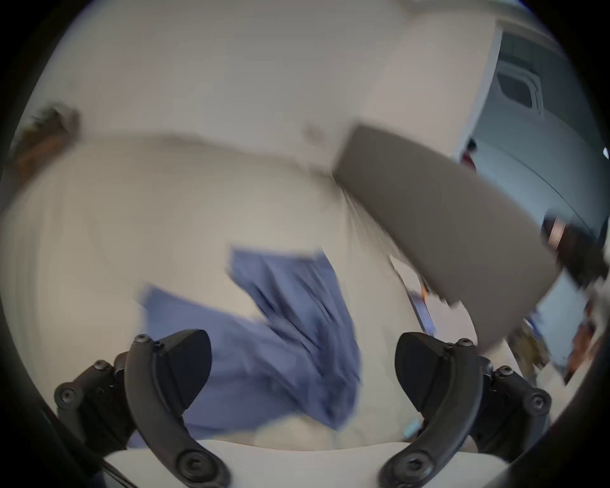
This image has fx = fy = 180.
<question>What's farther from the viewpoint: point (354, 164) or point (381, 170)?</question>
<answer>Point (354, 164).</answer>
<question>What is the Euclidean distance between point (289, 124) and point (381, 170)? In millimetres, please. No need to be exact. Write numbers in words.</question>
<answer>Seven hundred eight millimetres.</answer>
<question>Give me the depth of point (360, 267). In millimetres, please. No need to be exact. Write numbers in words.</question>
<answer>Five hundred eighty-seven millimetres.</answer>
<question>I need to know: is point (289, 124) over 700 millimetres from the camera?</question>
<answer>Yes.</answer>
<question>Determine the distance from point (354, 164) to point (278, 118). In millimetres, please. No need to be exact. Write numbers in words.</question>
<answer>Six hundred fifteen millimetres.</answer>
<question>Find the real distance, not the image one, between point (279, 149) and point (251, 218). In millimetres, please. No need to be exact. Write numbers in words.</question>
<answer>Eight hundred sixty-seven millimetres.</answer>
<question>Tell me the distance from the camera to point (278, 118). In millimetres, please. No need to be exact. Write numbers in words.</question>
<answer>One thousand thirty-nine millimetres.</answer>
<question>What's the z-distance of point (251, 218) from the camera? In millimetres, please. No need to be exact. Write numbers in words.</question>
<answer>Five hundred seventy-two millimetres.</answer>
